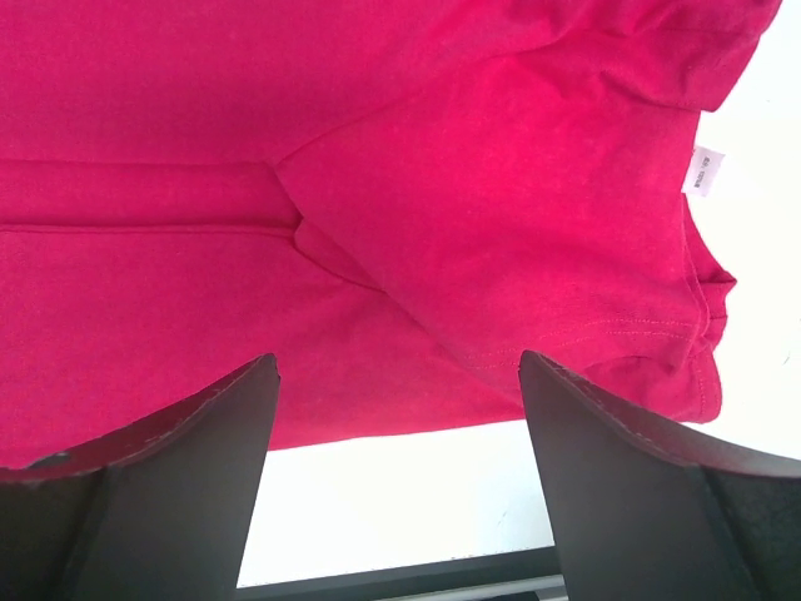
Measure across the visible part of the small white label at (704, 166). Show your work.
Physical size ≈ 2.2 cm
Edge pixels: (695, 194), (709, 151)
Apparent size = √((709 − 695)² + (194 − 151)²) = 45 px
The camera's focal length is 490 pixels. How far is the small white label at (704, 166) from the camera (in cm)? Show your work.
Distance = focal length × physical size / apparent size = 490 × 2.2 / 45 = 24.0 cm
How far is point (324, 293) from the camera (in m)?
0.236
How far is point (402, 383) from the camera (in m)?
0.255
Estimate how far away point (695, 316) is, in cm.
24.0
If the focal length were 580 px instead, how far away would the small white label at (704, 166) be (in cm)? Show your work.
Distance = focal length × physical size / apparent size = 580 × 2.2 / 45 = 28.4 cm
